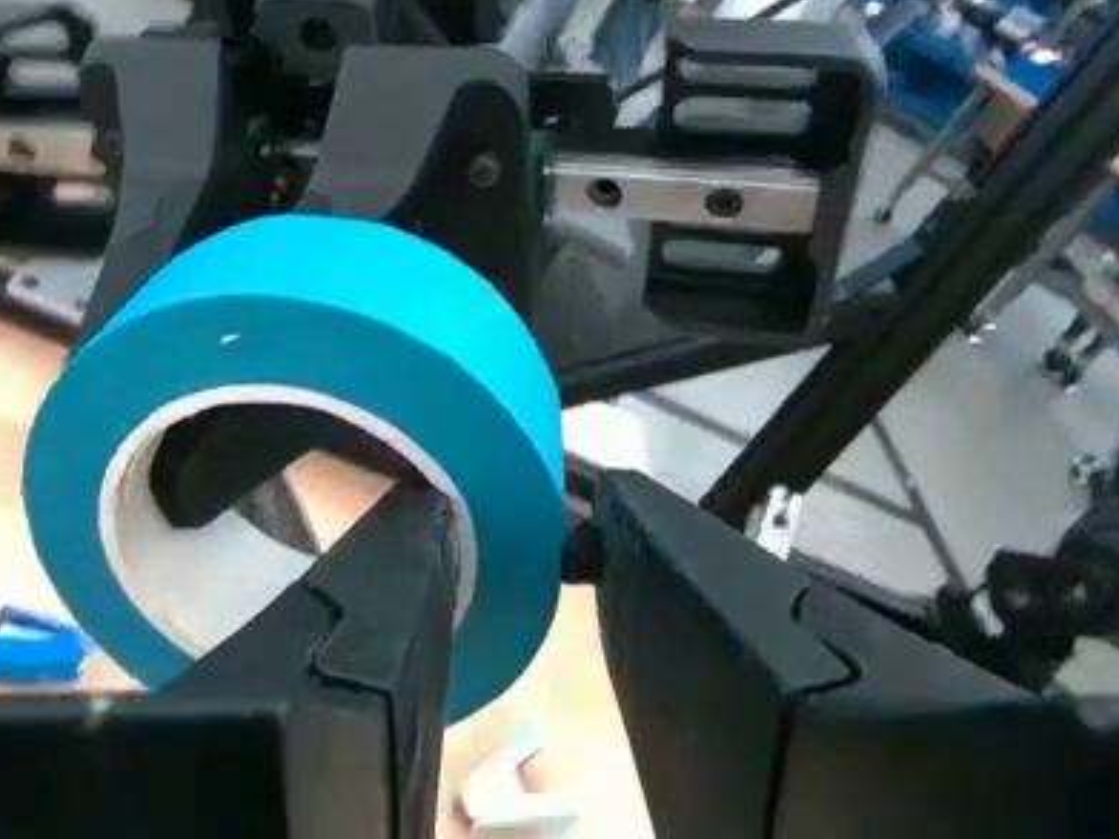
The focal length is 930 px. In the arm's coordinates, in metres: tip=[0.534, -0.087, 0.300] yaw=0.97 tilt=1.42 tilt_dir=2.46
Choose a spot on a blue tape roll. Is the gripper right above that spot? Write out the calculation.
Blue tape roll: pixel (319, 313)
Spot straight below the gripper: (517, 495)
Gap right in the picture ≈ -0.031 m
Gap up in the picture ≈ -0.006 m (as if seen from straight overhead; perspective puts the point's pixel above the landing spot)
Picture right, in the arm's axes = (cos(yaw), sin(yaw)) = (cos(0.97), sin(0.97)) = (0.565, 0.825)
Picture up, in the arm's axes = (-sin(yaw), cos(yaw)) = (-0.825, 0.565)
Move = gap right · picture right + gap up · picture up = -0.031 · (0.565, 0.825) + (-0.006) · (-0.825, 0.565) = (-0.013, -0.029) m
Target = tip + move = (0.534, -0.087) + (-0.013, -0.029) = (0.521, -0.116) m
Distance to move = √((-0.013)² + (-0.029)²) = 0.032 m
Lined up (within 0.02 m)? 0.032 ≥ 0.02, so no
